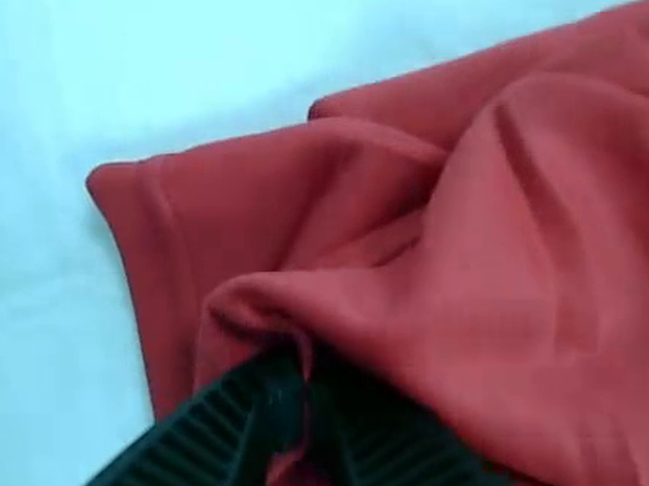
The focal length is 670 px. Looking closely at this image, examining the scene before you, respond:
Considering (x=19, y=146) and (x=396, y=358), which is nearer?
(x=396, y=358)

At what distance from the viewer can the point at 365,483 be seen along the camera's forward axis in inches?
3.64

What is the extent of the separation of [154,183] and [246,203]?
1.9cm

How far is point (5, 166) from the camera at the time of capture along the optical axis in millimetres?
158

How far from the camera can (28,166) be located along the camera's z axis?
0.515 ft

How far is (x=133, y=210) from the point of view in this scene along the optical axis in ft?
0.467

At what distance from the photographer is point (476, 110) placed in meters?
0.135

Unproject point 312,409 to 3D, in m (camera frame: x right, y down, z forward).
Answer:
(-0.002, 0.030, 0.121)

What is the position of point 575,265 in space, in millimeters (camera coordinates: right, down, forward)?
(49, 4, 130)

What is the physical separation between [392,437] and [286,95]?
8.0 centimetres

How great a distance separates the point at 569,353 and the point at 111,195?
0.100 meters

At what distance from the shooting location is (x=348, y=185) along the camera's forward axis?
13.4 centimetres

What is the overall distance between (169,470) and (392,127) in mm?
79

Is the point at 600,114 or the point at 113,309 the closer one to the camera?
the point at 600,114

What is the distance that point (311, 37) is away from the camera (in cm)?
14.6

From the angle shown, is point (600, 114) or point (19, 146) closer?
point (600, 114)

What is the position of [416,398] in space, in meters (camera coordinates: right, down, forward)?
(0.016, 0.027, 0.113)

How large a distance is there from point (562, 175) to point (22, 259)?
12.2 centimetres

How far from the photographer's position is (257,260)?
140mm

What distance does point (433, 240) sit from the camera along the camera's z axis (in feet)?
0.408
